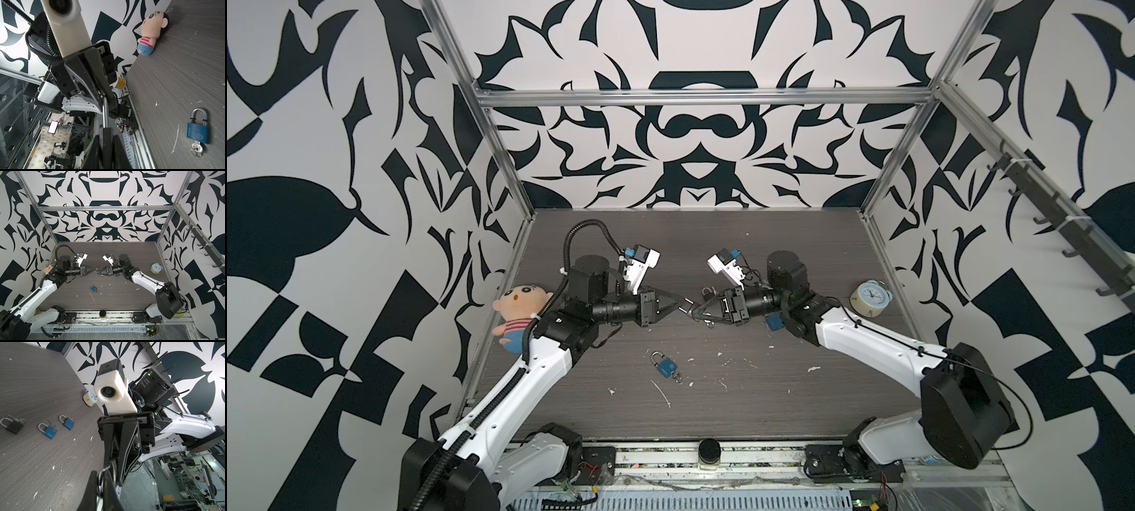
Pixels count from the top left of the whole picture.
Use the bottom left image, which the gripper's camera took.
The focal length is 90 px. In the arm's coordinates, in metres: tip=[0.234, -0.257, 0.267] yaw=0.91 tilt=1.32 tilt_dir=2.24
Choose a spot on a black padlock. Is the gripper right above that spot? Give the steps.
Black padlock: pixel (13, 425)
Spot straight below the gripper: (24, 502)
Offset right in the image ≈ -0.108 m
Offset up in the image ≈ 0.155 m
Image right, in the arm's axes = (cos(yaw), sin(yaw)) = (cos(0.91), sin(0.91)) = (0.614, 0.790)
Image up, in the arm's axes = (-sin(yaw), cos(yaw)) = (-0.790, 0.614)
Move = offset right * image right + offset up * image up = -0.108 * (0.614, 0.790) + 0.155 * (-0.790, 0.614) = (-0.189, 0.010) m
New position = tip + move = (0.234, -0.257) + (-0.189, 0.010) = (0.045, -0.247) m
Distance to move = sqrt((-0.189)^2 + 0.010^2) = 0.189 m
Lined up (within 0.02 m)? 0.189 >= 0.02, so no
